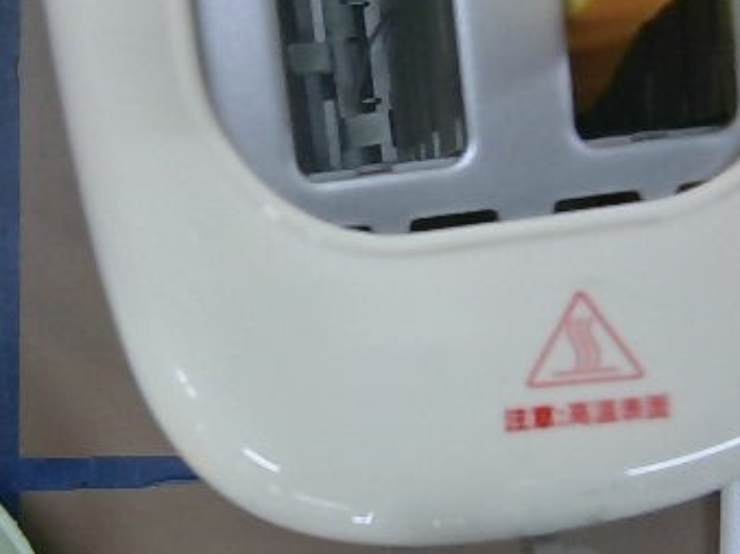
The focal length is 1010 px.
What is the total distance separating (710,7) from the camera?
0.16 m

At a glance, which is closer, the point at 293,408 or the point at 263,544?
the point at 293,408

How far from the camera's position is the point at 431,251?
0.490 feet

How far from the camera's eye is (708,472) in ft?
0.51

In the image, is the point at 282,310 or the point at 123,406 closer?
the point at 282,310

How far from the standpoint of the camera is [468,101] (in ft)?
0.51

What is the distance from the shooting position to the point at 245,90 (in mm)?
149

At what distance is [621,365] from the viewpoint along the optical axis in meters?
0.15

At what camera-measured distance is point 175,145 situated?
14.5cm

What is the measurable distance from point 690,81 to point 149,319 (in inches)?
3.73

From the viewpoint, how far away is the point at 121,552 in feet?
0.98

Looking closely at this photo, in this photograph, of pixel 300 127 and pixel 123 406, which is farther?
pixel 123 406

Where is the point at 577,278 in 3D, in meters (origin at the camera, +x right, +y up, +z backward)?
(0.031, 0.000, -0.151)

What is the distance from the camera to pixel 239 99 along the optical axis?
14.9cm

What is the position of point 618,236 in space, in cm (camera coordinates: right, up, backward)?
(3.7, 0.6, -15.2)

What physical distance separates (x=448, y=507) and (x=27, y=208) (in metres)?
0.19

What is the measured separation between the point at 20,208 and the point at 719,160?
207 millimetres

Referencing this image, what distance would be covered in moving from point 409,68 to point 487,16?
3.7 cm

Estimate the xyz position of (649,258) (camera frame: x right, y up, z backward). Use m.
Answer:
(0.042, 0.003, -0.152)

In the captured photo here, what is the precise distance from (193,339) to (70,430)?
165mm
